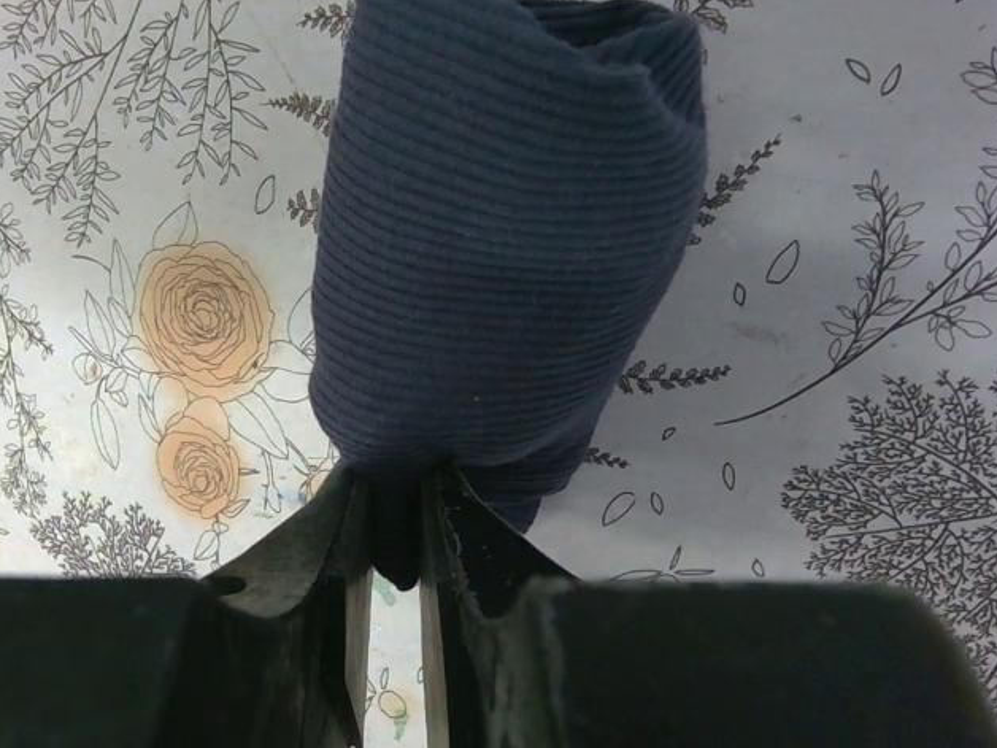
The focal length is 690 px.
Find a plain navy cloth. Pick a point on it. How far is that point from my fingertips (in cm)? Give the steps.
Where the fingertips would meet: at (396, 459), depth ~ 14.9 cm
Plain navy cloth: at (518, 172), depth ~ 9.9 cm
Forward = object depth - fingertip depth = 9.9 - 14.9 = -5.0 cm
Right of the fingertips ~ 1.8 cm
Down from the fingertips ~ -4.8 cm
Total distance = sqrt(forward**2 + right**2 + down**2) = sqrt((-5.0)**2 + 1.8**2 + (-4.8)**2) = 7.2 cm
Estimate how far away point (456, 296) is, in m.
0.11
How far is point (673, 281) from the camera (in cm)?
13.5
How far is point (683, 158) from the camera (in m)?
0.10
